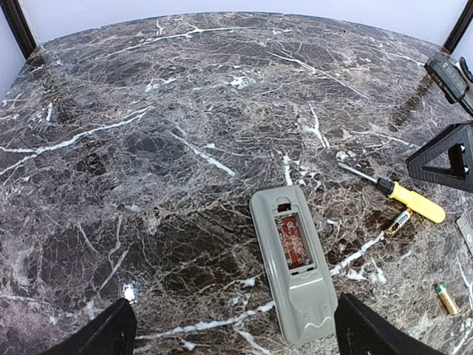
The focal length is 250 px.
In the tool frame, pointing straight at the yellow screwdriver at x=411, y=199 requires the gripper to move down.
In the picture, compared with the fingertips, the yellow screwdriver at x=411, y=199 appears higher.
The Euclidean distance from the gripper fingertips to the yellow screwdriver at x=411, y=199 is 234 mm.
